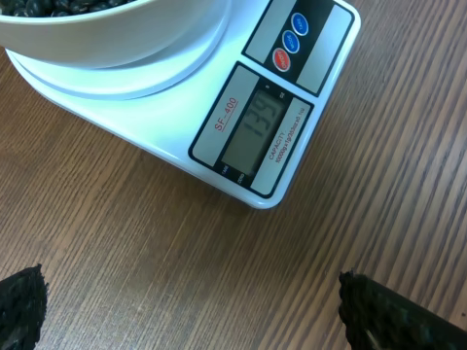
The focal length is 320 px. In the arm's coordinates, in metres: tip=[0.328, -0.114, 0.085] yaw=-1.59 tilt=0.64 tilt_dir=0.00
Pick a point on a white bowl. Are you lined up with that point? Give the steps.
White bowl: at (107, 38)
Going straight down, the gripper lands at: (199, 261)
Offset right in the picture ≈ -0.035 m
Offset up in the picture ≈ 0.087 m
Picture right, in the arm's axes = (cos(yaw), sin(yaw)) = (cos(-1.59), sin(-1.59)) = (-0.019, -1.000)
Picture up, in the arm's axes = (-sin(yaw), cos(yaw)) = (1.000, -0.019)
Move = offset right × picture right + offset up × picture up = -0.035 × (-0.019, -1.000) + 0.087 × (1.000, -0.019) = (0.088, 0.033) m
Target = tip + move = (0.328, -0.114) + (0.088, 0.033) = (0.416, -0.081) m
Length of the move = √(0.088² + 0.033²) = 0.094 m
Lined up (within 0.02 m)? 0.094 ≥ 0.02, so no
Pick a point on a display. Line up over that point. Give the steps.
Display: at (254, 134)
Going straight down, the gripper lands at: (199, 261)
Offset right in the picture ≈ 0.032 m
Offset up in the picture ≈ 0.075 m
Picture right, in the arm's axes = (cos(yaw), sin(yaw)) = (cos(-1.59), sin(-1.59)) = (-0.019, -1.000)
Picture up, in the arm's axes = (-sin(yaw), cos(yaw)) = (1.000, -0.019)
Move = offset right × picture right + offset up × picture up = 0.032 × (-0.019, -1.000) + 0.075 × (1.000, -0.019) = (0.074, -0.033) m
Target = tip + move = (0.328, -0.114) + (0.074, -0.033) = (0.402, -0.147) m
Length of the move = √(0.074² + (-0.033)²) = 0.081 m
Already lined up (within 0.02 m)? 0.081 ≥ 0.02, so no
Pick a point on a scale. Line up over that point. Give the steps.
Scale: at (215, 103)
Going straight down, the gripper lands at: (199, 261)
Offset right in the picture ≈ 0.008 m
Offset up in the picture ≈ 0.091 m
Picture right, in the arm's axes = (cos(yaw), sin(yaw)) = (cos(-1.59), sin(-1.59)) = (-0.019, -1.000)
Picture up, in the arm's axes = (-sin(yaw), cos(yaw)) = (1.000, -0.019)
Move = offset right × picture right + offset up × picture up = 0.008 × (-0.019, -1.000) + 0.091 × (1.000, -0.019) = (0.091, -0.010) m
Target = tip + move = (0.328, -0.114) + (0.091, -0.010) = (0.419, -0.124) m
Length of the move = √(0.091² + (-0.010)²) = 0.092 m
Already lined up (within 0.02 m)? 0.092 ≥ 0.02, so no
